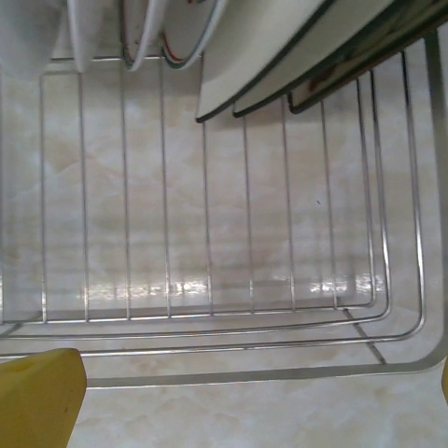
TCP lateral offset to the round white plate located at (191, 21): left: 4.1 centimeters
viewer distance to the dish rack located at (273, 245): 29.2 centimeters
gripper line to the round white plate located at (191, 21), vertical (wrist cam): up: 8.9 centimeters
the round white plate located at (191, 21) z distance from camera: 21.5 centimeters
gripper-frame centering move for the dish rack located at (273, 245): right: 0.9 centimeters, down: 6.7 centimeters
